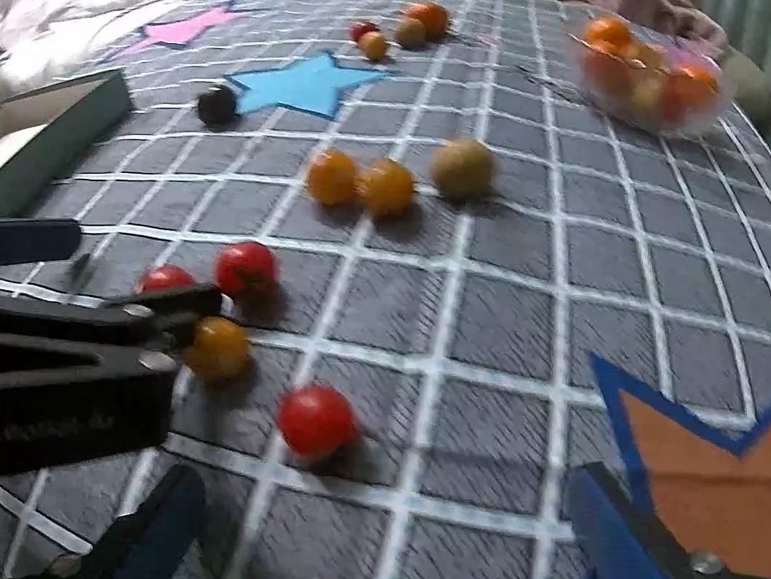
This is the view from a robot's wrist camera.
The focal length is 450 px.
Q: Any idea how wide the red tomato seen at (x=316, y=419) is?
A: approx. 1.9 cm
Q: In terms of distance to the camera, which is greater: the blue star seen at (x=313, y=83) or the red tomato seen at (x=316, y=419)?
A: the blue star
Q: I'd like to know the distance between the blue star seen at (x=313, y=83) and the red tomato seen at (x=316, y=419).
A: approx. 24.5 cm
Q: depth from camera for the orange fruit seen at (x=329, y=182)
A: approx. 17.1 cm
